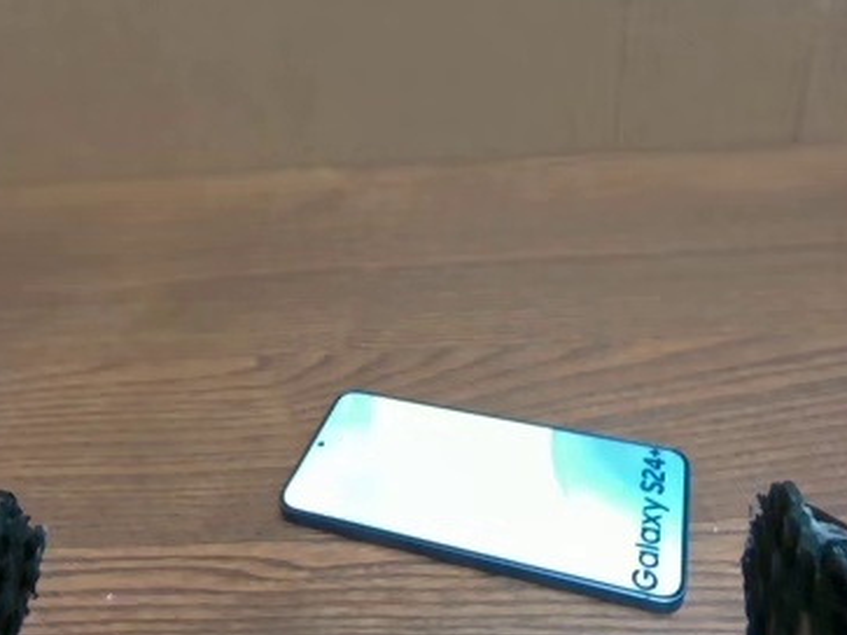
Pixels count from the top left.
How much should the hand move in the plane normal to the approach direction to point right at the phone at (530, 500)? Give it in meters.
Right 0.052 m, down 0.143 m.
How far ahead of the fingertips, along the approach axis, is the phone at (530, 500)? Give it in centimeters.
15.7 cm.
